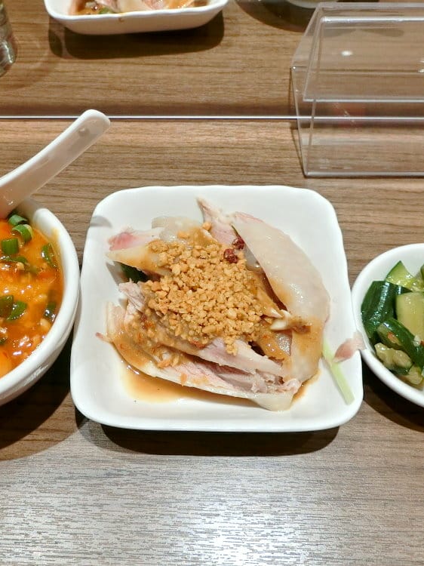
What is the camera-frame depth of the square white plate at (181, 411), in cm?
28.0
